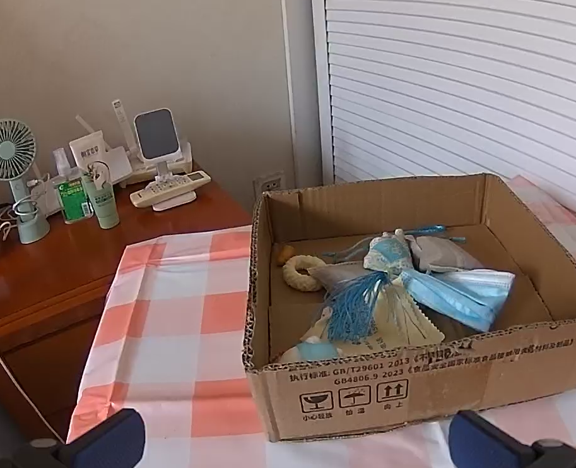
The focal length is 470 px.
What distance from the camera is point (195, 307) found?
0.44 meters

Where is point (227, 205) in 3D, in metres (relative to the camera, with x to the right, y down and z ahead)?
(-0.097, -0.046, 0.751)

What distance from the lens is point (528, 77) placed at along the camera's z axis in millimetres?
565

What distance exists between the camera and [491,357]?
270 mm

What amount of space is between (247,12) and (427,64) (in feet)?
1.42

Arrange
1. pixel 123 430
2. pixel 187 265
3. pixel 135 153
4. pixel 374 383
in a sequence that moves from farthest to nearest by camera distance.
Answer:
pixel 135 153
pixel 187 265
pixel 374 383
pixel 123 430

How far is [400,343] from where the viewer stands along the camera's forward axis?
352mm

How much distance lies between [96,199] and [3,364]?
289 mm

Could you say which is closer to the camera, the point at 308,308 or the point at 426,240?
the point at 308,308

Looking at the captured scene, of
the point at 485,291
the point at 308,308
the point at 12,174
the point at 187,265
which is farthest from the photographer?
the point at 12,174

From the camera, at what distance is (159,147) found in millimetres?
757

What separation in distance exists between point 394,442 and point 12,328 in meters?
0.52

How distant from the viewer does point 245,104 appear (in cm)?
105.1

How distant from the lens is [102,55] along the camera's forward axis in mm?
853

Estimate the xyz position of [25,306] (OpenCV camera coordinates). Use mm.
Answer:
(-363, 88, 573)

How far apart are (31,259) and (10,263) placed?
42 millimetres

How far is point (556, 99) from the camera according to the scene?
0.54m

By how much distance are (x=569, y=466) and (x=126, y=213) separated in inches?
30.29

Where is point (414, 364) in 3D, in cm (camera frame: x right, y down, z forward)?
(7.7, 7.7, 26.9)

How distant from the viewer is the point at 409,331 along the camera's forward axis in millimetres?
352

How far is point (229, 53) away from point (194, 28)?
100mm

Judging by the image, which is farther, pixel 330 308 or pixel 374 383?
pixel 330 308

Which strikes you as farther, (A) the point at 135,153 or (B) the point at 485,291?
(A) the point at 135,153
